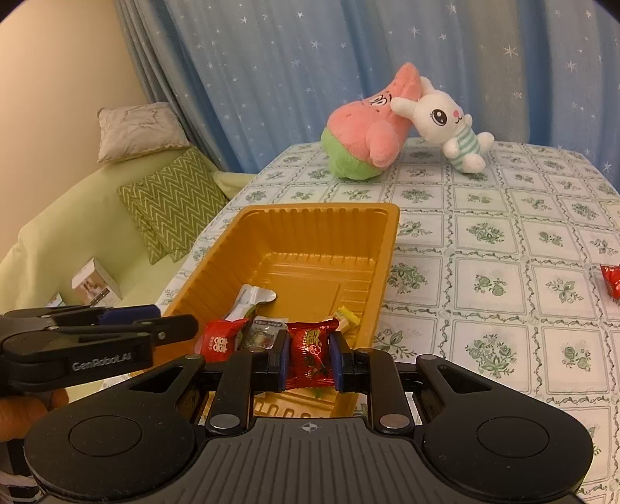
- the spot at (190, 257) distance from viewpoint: 451 millimeters
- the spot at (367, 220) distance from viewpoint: 333 millimeters
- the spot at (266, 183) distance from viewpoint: 591 millimeters
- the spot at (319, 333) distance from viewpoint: 137 millimeters
